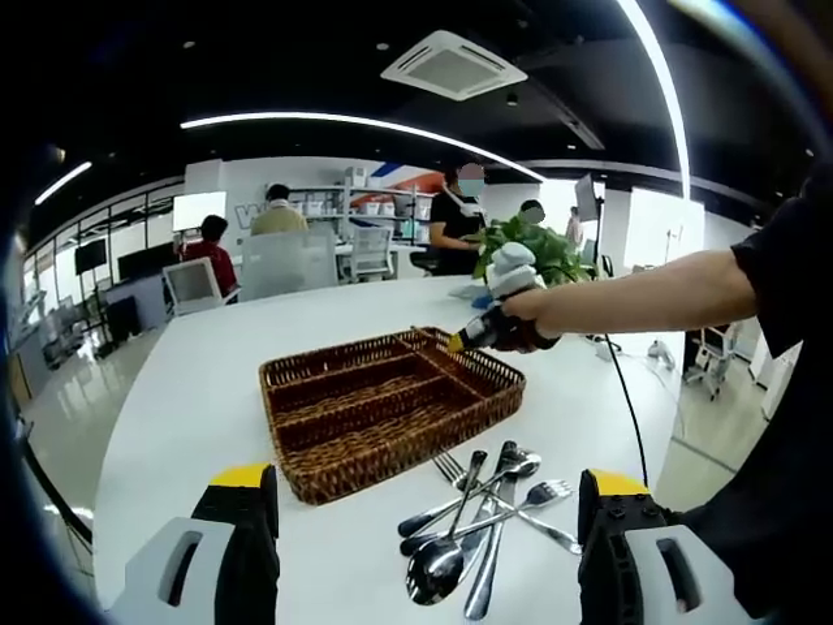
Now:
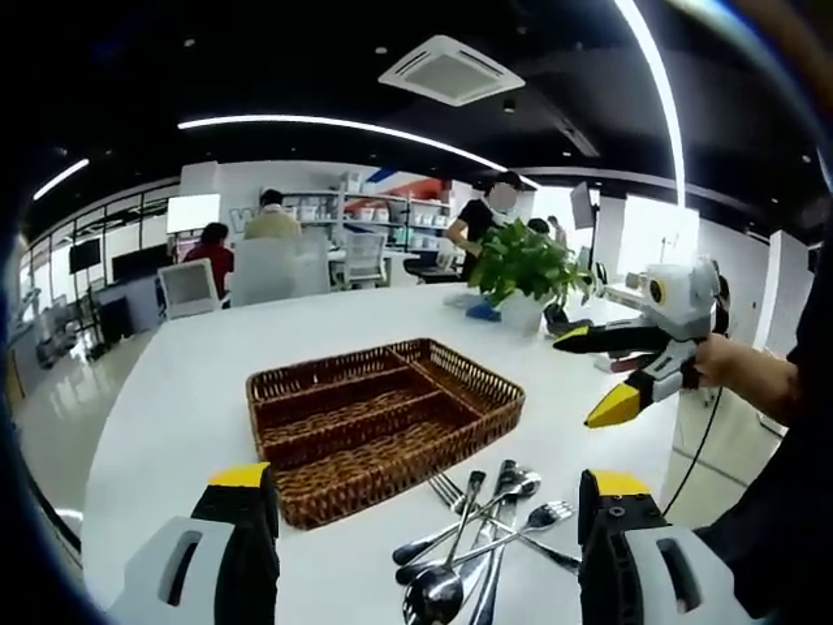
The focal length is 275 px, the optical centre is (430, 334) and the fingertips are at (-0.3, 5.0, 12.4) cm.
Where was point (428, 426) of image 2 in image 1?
[433, 409]
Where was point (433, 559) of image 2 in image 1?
[436, 531]
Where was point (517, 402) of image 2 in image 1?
[518, 387]
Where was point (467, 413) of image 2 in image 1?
[471, 396]
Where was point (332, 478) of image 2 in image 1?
[342, 456]
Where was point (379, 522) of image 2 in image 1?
[386, 496]
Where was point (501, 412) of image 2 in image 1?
[503, 395]
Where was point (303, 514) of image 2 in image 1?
[315, 489]
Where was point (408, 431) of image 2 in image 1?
[413, 413]
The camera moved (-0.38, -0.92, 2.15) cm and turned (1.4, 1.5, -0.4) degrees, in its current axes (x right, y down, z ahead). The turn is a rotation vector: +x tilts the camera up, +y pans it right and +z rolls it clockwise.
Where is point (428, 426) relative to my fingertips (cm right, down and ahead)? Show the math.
Match in image 1: (433, 409)
Lens distortion: too large to triangulate
Estimated depth ≈ 36.4 cm
Right of the camera ≈ -0.3 cm
Down from the camera ≈ 12.6 cm
From the fingertips = (right, down, depth) − fingertips = (-0.3, 12.6, 36.4) − (-0.3, 5.0, 12.4) = (0.0, 7.6, 24.0) cm
Between the fingers? no
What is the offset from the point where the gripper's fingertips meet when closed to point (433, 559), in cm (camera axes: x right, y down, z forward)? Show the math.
Match in image 1: (436, 531)
Lens distortion: too large to triangulate
Estimated depth ≈ 18.5 cm
Right of the camera ≈ 0.2 cm
Down from the camera ≈ 20.0 cm
From the fingertips = (right, down, depth) − fingertips = (0.2, 20.0, 18.5) − (-0.3, 5.0, 12.4) = (0.5, 15.0, 6.1) cm
Between the fingers? no
